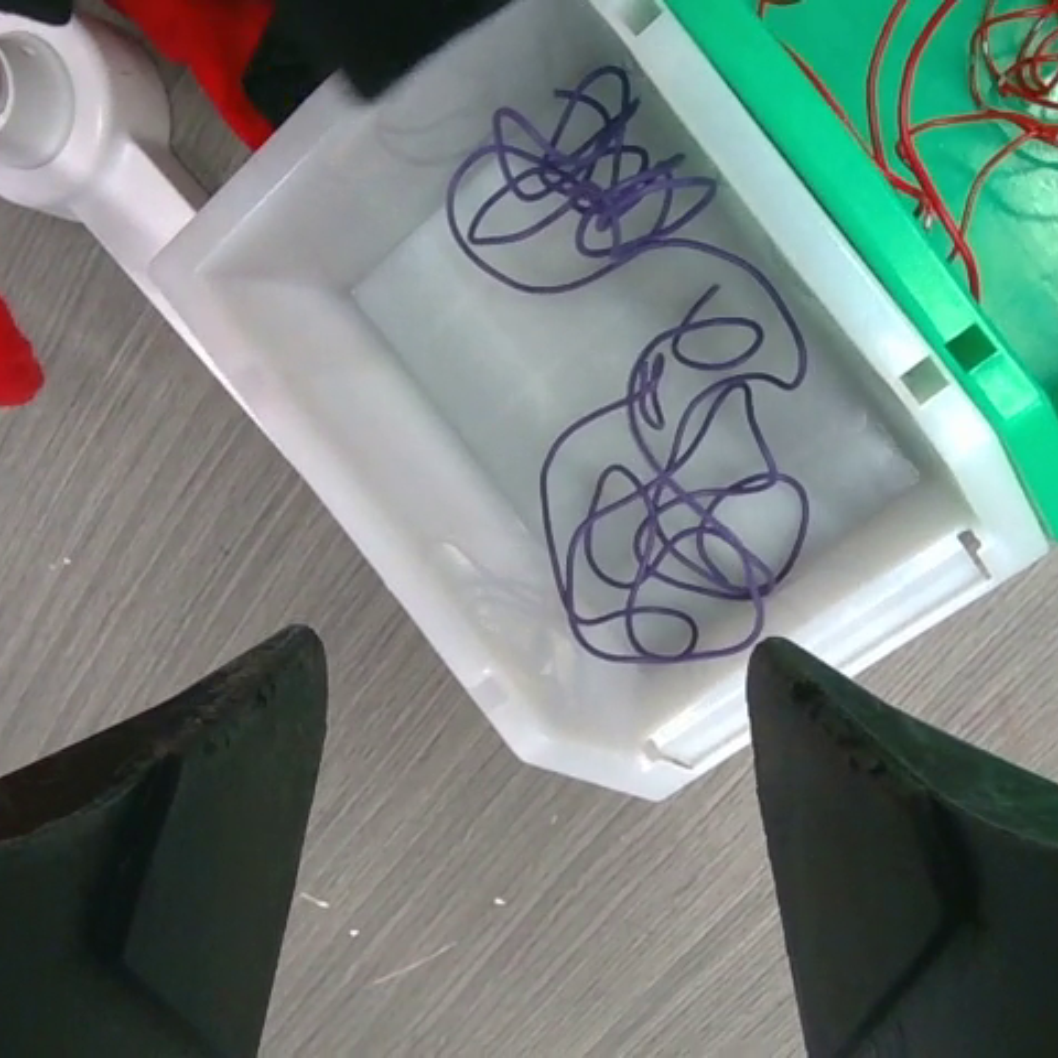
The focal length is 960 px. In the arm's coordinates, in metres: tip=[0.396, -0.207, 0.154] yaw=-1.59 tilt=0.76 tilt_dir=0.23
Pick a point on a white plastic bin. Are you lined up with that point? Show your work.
White plastic bin: at (408, 373)
Going straight down, the gripper lands at: (644, 538)
Offset right in the image ~ -0.070 m
Offset up in the image ~ 0.047 m
Image right, in the arm's axes = (cos(yaw), sin(yaw)) = (cos(-1.59), sin(-1.59)) = (-0.019, -1.000)
Image up, in the arm's axes = (-sin(yaw), cos(yaw)) = (1.000, -0.019)
Move = offset right * image right + offset up * image up = -0.070 * (-0.019, -1.000) + 0.047 * (1.000, -0.019) = (0.048, 0.069) m
Target = tip + move = (0.396, -0.207) + (0.048, 0.069) = (0.444, -0.138) m
Length of the move = sqrt(0.048**2 + 0.069**2) = 0.084 m
Lined up (within 0.02 m)? 0.084 >= 0.02, so no
